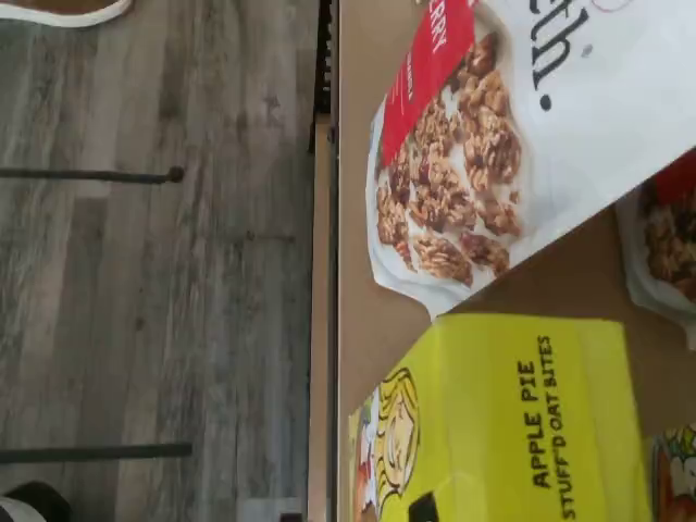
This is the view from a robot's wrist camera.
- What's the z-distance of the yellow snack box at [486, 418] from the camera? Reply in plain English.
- The camera is 0.150 metres from the yellow snack box at [486, 418].
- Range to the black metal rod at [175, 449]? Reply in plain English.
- The camera is 0.977 metres from the black metal rod at [175, 449].
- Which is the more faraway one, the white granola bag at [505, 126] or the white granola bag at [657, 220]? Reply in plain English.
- The white granola bag at [657, 220], by depth.
